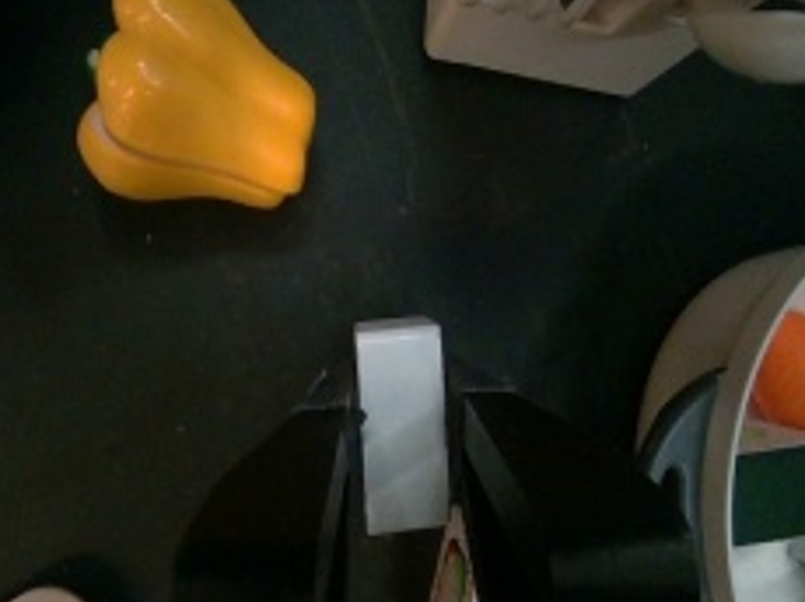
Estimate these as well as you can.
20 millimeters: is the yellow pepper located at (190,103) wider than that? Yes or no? yes
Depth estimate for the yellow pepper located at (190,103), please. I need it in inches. 5.4 inches
